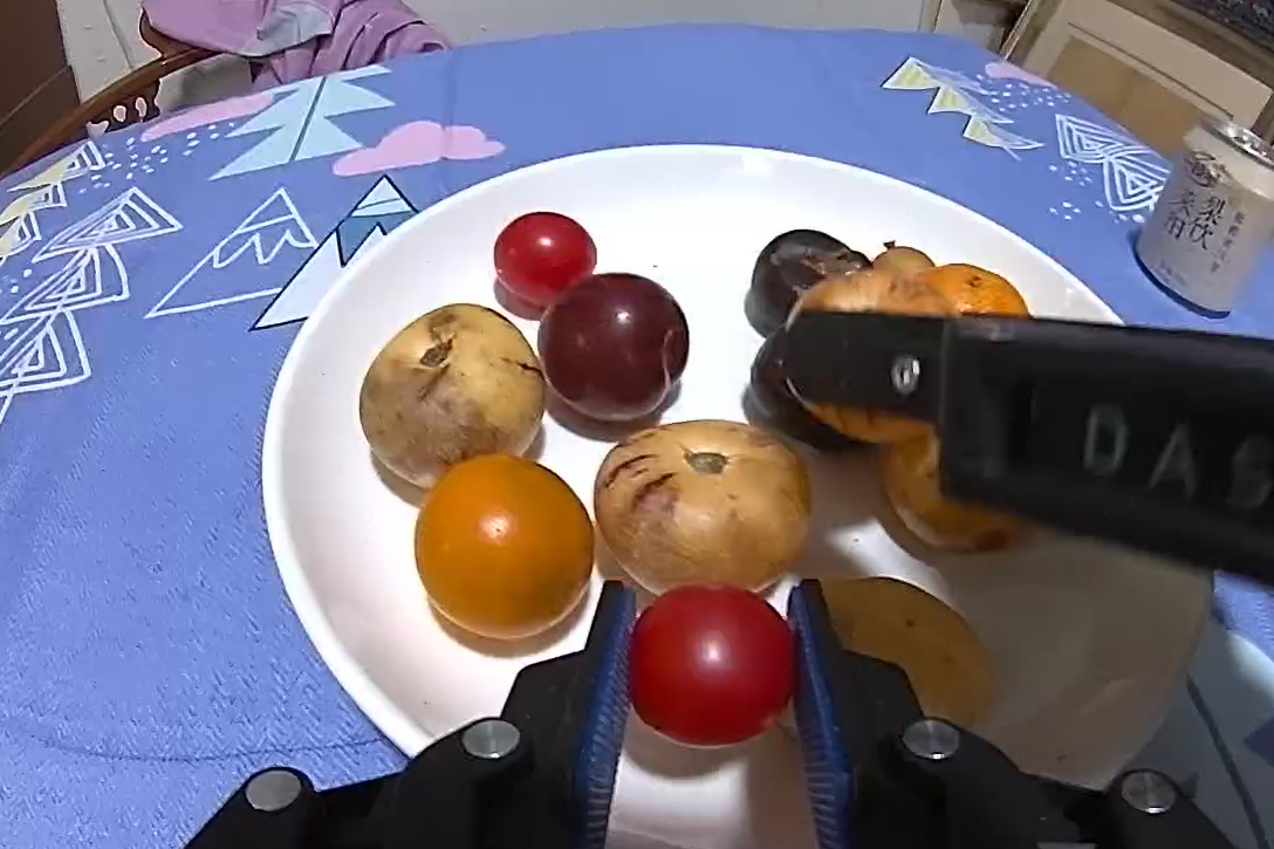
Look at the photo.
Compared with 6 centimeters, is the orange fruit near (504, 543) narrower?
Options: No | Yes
Yes
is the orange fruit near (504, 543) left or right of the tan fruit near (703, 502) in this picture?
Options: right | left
left
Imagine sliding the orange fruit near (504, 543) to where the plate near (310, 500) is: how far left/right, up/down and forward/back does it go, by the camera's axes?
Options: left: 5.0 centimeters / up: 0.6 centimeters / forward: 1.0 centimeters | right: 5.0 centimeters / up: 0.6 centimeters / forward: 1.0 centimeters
left: 5.0 centimeters / up: 0.6 centimeters / forward: 1.0 centimeters
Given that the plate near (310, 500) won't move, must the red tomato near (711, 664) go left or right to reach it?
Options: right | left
left
